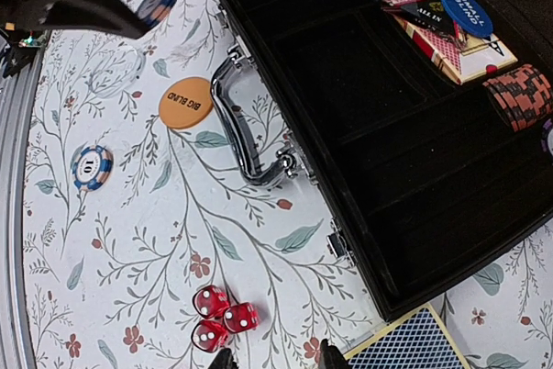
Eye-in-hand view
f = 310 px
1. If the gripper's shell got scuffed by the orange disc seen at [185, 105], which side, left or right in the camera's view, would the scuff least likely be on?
Right.
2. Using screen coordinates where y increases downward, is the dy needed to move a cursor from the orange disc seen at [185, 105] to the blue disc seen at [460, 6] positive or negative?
Negative.
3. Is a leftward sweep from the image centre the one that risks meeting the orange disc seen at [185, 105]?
Yes.
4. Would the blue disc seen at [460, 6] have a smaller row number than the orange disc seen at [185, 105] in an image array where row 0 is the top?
Yes.
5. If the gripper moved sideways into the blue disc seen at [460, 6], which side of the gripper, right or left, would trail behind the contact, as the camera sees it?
Left.
